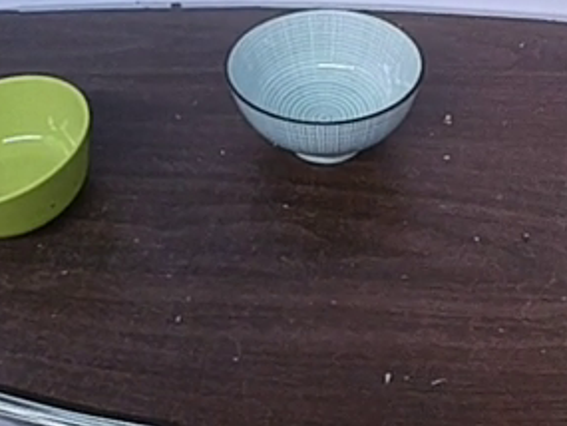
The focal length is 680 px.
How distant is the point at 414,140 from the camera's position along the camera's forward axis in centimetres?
41.1

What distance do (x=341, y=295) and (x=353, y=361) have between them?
3.8cm

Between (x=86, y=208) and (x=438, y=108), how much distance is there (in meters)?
0.231

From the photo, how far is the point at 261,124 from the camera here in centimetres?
35.8

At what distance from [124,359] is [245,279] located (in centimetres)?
7.4

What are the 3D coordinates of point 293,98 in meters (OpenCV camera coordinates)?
(0.006, -0.070, 0.412)

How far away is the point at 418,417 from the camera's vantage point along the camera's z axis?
28.9 centimetres

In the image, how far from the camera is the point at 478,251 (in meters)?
0.349

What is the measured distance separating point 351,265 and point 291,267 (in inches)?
1.22

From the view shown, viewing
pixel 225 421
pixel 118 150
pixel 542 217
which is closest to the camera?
pixel 225 421

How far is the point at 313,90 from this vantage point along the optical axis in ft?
1.368

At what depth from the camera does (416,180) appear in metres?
0.388

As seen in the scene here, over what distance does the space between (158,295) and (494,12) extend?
1.198 feet

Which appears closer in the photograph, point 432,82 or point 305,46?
point 305,46

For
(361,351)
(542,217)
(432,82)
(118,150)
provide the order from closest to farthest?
(361,351)
(542,217)
(118,150)
(432,82)

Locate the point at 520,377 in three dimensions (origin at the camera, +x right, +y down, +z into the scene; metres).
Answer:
(0.112, 0.077, 0.298)

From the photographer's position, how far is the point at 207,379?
12.12 inches

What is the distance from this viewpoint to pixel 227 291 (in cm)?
34.2

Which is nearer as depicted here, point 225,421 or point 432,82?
point 225,421

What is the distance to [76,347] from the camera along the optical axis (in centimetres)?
32.1

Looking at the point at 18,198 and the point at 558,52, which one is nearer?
the point at 18,198

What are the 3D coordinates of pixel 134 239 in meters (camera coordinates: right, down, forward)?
(-0.082, 0.015, 0.368)

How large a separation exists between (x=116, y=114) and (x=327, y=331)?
0.219 m
